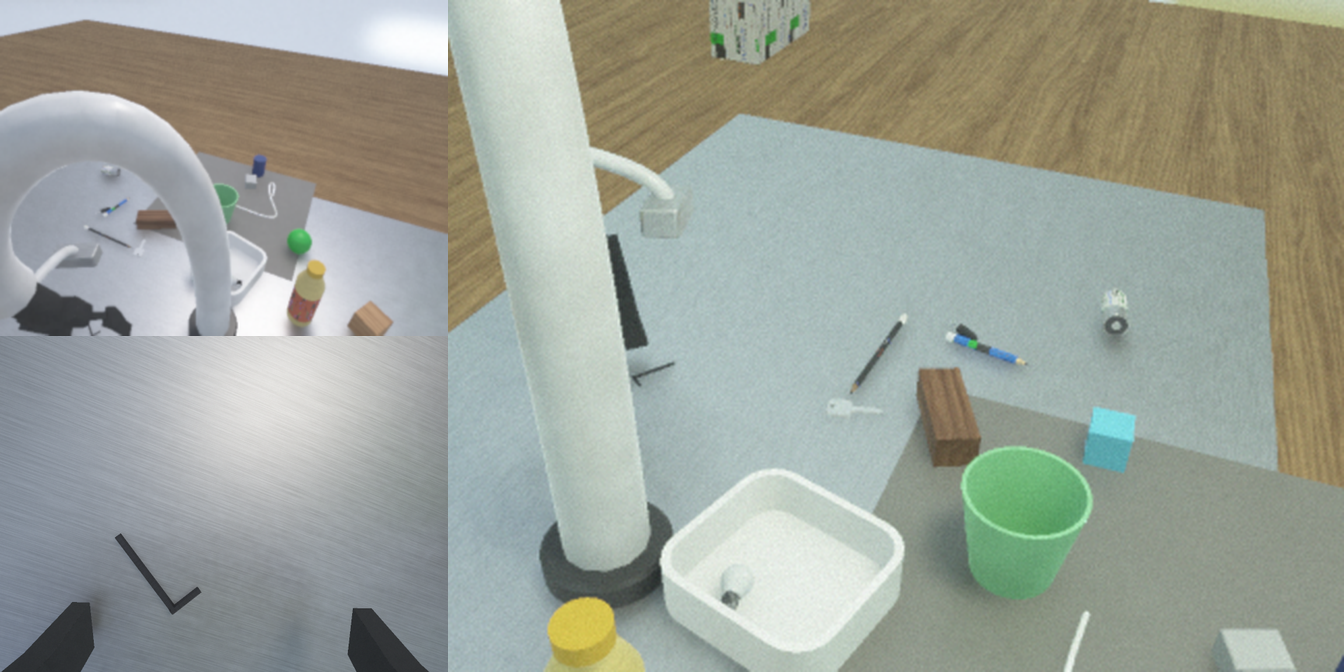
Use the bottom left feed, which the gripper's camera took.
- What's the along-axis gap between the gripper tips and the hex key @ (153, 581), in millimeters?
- 16 millimeters
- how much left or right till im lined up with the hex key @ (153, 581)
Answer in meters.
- Left 0.028 meters
